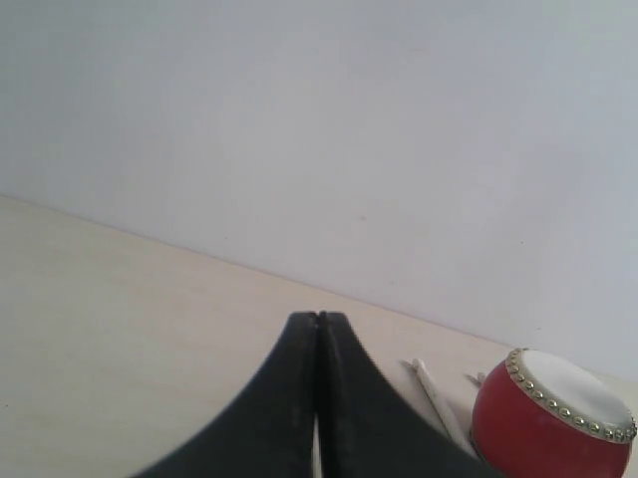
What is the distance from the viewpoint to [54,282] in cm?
51.4

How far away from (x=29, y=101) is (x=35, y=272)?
0.787 feet

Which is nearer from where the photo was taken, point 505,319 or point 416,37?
point 416,37

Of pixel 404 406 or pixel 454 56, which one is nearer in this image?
pixel 404 406

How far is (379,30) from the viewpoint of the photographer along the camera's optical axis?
608 millimetres

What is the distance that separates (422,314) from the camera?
75.1 centimetres

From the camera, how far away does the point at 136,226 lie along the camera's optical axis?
0.69 meters

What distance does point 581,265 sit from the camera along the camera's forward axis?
732 millimetres

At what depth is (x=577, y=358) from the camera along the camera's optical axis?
0.79m

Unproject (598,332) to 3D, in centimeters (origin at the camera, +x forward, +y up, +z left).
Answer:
(77.4, -18.0, -43.9)

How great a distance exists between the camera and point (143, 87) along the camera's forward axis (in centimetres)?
62.3

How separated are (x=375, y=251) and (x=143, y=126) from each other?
0.36 m

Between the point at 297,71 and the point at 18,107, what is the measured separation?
356 millimetres

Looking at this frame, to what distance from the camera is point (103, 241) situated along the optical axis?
631 mm

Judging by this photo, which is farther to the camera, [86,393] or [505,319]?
[505,319]

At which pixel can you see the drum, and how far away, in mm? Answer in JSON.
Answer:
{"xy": [553, 423], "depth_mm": 402}

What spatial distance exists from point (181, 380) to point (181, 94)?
360 millimetres

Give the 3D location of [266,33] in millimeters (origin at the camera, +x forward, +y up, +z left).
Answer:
(605, 226, 62)
